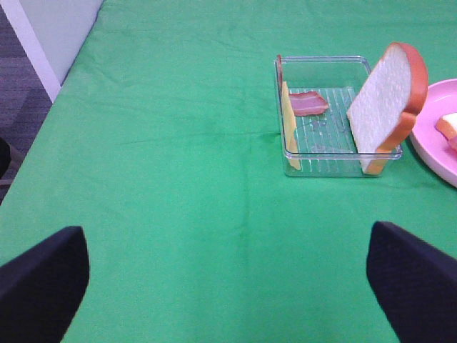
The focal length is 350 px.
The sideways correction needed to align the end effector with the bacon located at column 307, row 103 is 0.123 metres to the right.
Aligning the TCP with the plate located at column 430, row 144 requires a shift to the right.
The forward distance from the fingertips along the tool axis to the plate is 0.329 metres.
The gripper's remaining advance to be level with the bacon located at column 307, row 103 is 0.407 metres.
